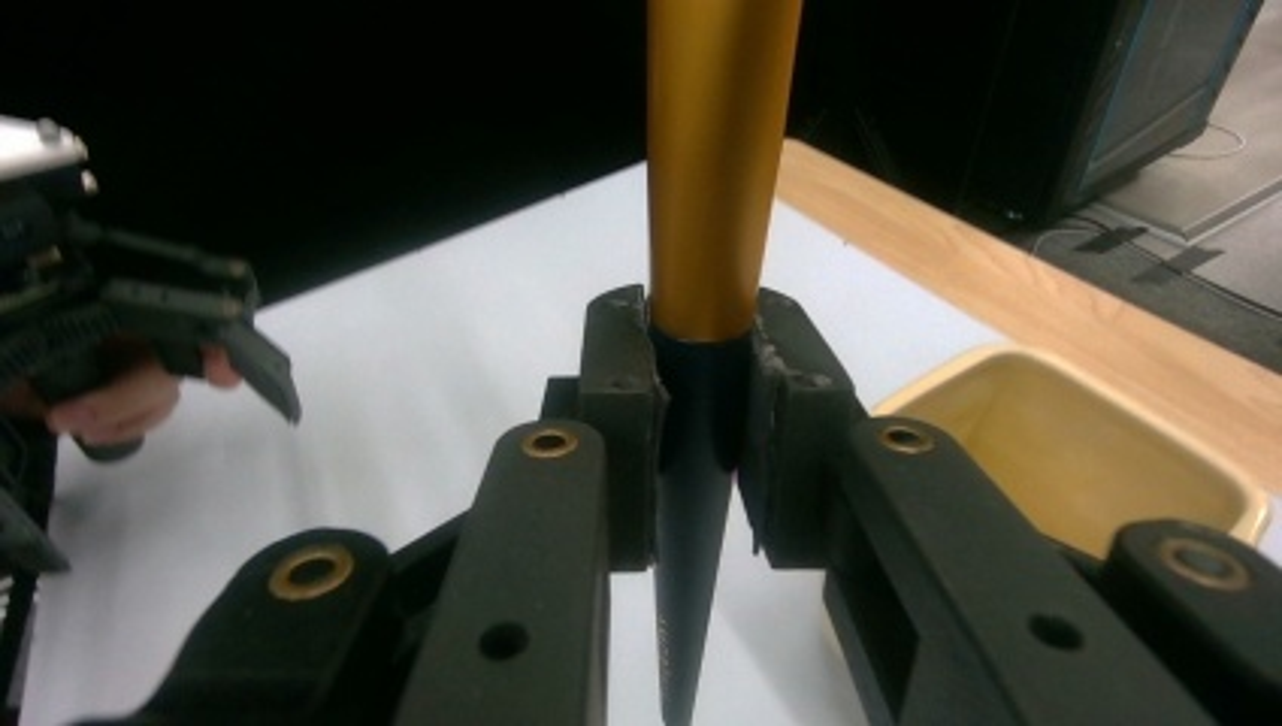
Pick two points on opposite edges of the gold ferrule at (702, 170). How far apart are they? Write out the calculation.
Actual size ≈ 1.6 cm
Opposite edges: (648, 170), (775, 170)
Apparent size = 775 - 648 = 127 px
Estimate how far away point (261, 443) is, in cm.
38.0
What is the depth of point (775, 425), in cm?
8.4
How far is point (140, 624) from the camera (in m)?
0.30
